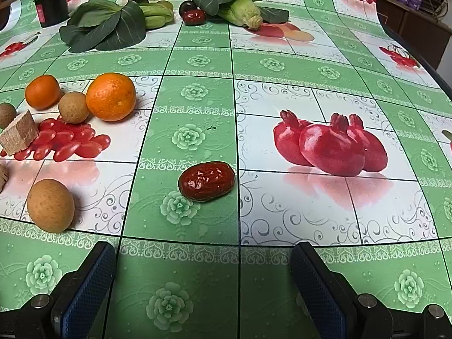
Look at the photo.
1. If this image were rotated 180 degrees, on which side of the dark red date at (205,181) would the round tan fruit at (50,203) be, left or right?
right
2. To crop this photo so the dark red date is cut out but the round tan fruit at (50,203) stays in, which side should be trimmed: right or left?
right
